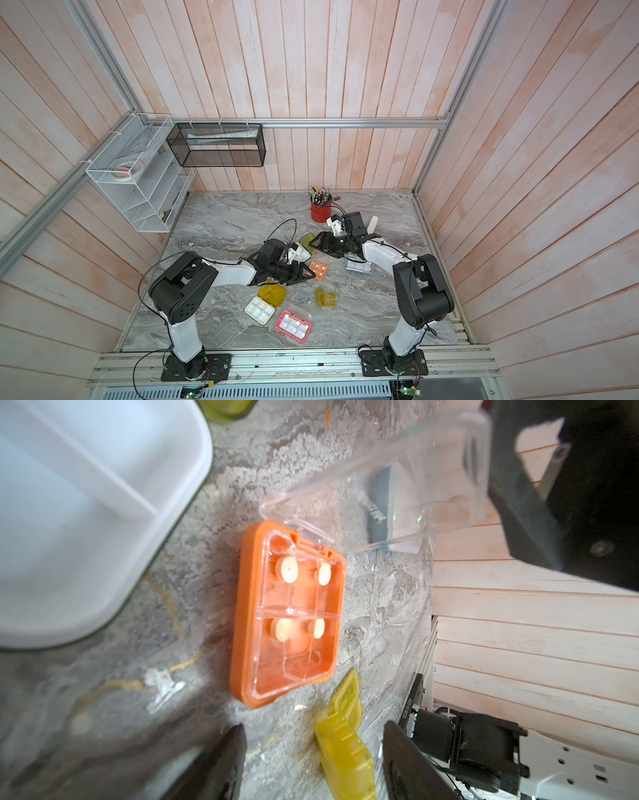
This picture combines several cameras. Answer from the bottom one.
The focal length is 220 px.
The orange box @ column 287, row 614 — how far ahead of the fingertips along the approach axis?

About 0.8 inches

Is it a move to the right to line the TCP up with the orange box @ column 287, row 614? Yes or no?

No

